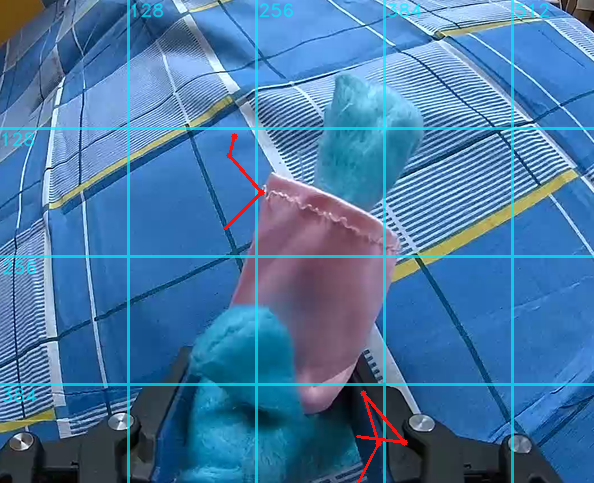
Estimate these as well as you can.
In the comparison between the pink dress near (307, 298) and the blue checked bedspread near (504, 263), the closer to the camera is the pink dress.
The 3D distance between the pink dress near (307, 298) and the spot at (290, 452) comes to 43 millimeters.
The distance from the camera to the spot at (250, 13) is 277 millimeters.
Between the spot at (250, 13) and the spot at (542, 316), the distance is 328 millimeters.
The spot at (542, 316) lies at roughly 132 millimeters from the camera.
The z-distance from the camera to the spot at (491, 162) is 175 millimeters.
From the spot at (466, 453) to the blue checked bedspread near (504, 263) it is 108 millimeters.
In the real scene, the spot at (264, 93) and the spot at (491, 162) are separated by 150 millimeters, point to point.
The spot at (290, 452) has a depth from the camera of 82 millimeters.
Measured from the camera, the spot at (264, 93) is 220 millimeters away.
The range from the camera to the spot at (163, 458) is 65 millimeters.
